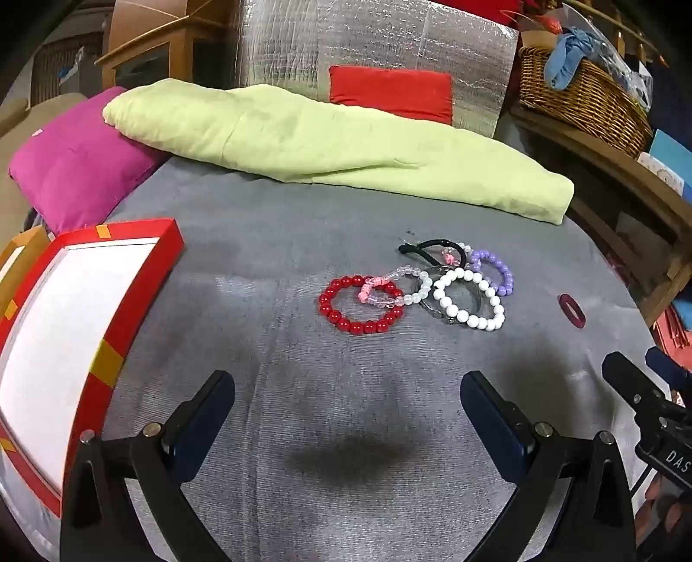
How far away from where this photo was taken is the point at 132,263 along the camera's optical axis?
0.652ft

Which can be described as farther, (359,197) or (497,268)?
(359,197)

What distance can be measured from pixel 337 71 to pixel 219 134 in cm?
63.6

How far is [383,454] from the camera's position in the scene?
0.129 metres

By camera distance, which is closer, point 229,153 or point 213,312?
point 213,312

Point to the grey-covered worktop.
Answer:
[303,242]

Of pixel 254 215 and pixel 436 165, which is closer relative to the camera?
pixel 254 215

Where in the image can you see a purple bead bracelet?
(493,270)

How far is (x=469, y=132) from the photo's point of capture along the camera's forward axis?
413mm

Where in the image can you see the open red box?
(65, 329)

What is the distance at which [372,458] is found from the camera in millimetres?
128

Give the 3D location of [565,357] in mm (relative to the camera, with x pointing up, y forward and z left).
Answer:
(-57, 183, -208)

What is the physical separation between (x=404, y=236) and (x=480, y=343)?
0.146 m

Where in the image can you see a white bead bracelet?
(469, 298)

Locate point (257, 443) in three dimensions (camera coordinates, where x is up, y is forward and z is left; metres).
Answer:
(-0.082, 0.127, 0.049)

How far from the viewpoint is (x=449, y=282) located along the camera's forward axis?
216mm

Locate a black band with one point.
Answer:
(433, 249)

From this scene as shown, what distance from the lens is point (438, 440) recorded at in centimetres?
13.6

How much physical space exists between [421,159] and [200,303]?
1.197ft

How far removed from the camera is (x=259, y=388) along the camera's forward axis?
0.497 ft

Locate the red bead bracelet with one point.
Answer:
(361, 305)

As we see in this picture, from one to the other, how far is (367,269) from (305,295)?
0.207 feet

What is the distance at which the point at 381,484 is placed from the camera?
0.117 m
